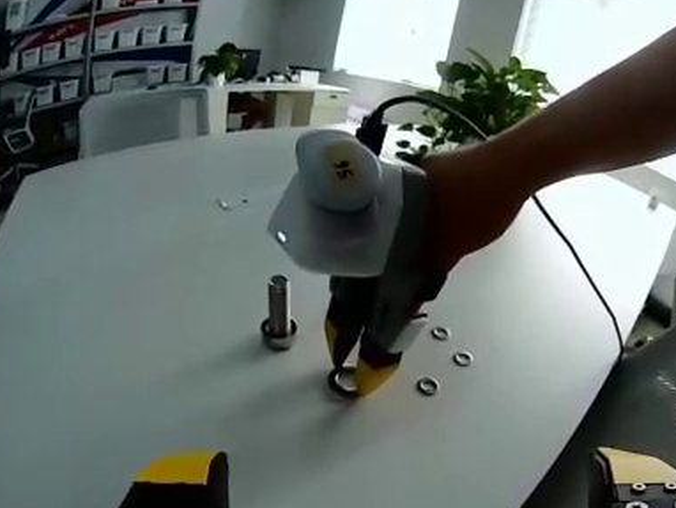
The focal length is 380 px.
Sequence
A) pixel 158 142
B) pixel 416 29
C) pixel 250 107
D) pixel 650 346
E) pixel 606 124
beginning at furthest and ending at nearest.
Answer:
1. pixel 250 107
2. pixel 416 29
3. pixel 158 142
4. pixel 650 346
5. pixel 606 124

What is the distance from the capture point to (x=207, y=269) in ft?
1.457

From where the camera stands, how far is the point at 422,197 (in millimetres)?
201

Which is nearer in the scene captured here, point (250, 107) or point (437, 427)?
point (437, 427)

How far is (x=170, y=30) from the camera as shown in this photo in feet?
14.483

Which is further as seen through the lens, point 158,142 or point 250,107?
point 250,107

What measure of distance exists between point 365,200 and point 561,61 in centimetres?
299.9

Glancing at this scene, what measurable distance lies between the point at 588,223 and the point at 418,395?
778mm

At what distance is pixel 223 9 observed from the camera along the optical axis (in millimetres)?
4611

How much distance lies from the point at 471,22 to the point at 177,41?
4125 millimetres

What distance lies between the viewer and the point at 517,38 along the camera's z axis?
2390 mm

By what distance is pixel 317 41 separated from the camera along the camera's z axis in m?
4.461

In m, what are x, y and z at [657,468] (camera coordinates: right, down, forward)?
(0.087, 0.058, 0.062)

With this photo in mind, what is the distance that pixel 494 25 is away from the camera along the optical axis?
2506 millimetres

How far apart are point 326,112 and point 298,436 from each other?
3906 mm

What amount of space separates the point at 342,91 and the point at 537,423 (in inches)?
155.21

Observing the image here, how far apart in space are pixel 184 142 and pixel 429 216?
1.047 metres

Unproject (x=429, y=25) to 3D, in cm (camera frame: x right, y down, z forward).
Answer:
(79.8, -230.4, 315.5)

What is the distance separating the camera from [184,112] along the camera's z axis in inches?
42.74

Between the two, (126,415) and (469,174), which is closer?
(469,174)

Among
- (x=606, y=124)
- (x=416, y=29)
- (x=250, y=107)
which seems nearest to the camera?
(x=606, y=124)

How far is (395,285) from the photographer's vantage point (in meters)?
0.222

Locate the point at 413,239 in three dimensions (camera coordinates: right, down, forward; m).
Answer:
(0.042, -0.008, 0.206)
